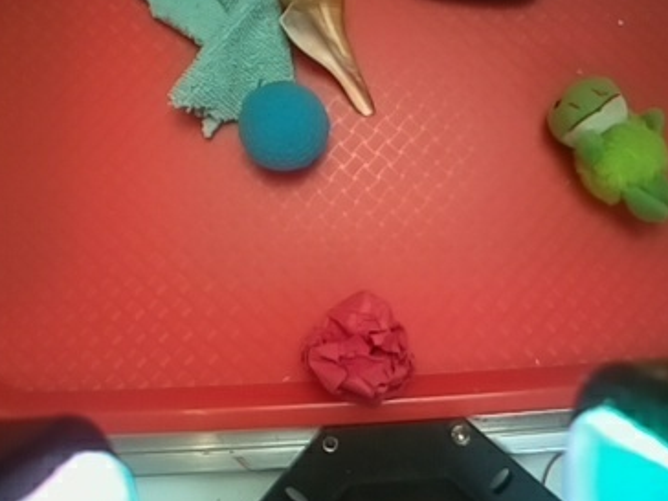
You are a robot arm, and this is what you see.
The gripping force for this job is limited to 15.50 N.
[request] Does the gap between the lens and the teal cloth located at 206,2 exceed 10 cm?
[reply] Yes
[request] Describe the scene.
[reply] Several small items lie spread out on a red textured tray, seen from above. There is a teal cloth, a blue ball, a brown and cream shell-like object, a green plush animal and a crumpled piece of red paper. Parts of the gripper show along the bottom edge.
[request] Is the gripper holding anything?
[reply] No, nothing
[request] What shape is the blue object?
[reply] Round, like a ball
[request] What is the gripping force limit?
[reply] 15.50 N
[request] What is the Euclidean distance between the teal cloth located at 206,2 and the spot at 221,432? I need it in centimeters.
[reply] 20.6 cm
